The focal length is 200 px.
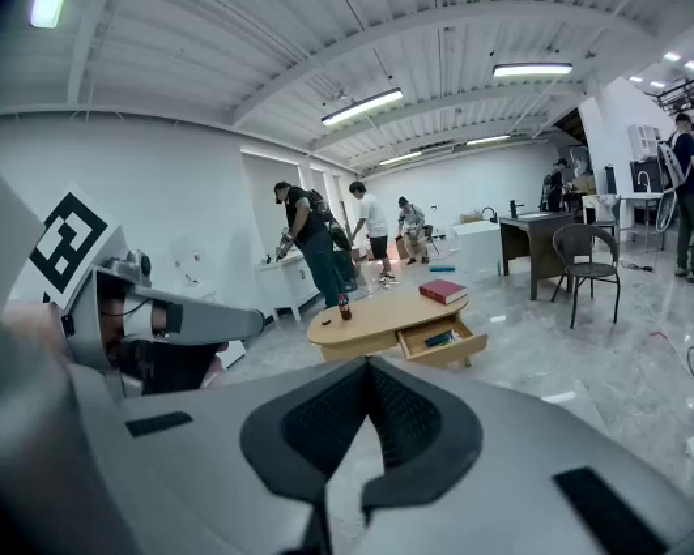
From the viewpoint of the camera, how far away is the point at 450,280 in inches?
99.50

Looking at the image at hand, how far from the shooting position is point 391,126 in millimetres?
3451

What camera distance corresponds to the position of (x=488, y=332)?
1301 millimetres

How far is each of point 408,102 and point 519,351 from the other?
389.2cm

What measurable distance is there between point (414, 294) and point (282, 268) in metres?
1.723

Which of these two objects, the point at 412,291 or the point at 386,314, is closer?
the point at 386,314

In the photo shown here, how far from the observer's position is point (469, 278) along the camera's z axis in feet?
7.788

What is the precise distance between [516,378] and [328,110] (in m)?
3.940

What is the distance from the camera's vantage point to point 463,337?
0.895 metres

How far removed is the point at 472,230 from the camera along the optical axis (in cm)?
251.5

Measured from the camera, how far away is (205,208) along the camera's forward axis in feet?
6.684

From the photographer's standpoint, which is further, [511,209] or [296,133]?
[296,133]

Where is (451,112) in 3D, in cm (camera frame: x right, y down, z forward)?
(209.3, -343.6, 295.5)

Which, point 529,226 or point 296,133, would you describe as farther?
point 296,133

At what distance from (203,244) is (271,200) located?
1432mm

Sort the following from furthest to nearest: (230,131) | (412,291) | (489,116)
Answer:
(489,116), (230,131), (412,291)

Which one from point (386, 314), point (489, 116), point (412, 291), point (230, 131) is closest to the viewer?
point (386, 314)

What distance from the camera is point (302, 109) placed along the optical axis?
2.397 meters

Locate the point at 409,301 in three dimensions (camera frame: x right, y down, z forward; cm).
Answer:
(40.1, 15.6, 122.6)

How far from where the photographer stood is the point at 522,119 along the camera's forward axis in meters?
2.801

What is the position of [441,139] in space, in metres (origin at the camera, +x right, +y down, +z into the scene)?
(2.302, -3.502, 3.934)

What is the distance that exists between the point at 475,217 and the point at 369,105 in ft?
13.569

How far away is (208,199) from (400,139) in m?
4.508
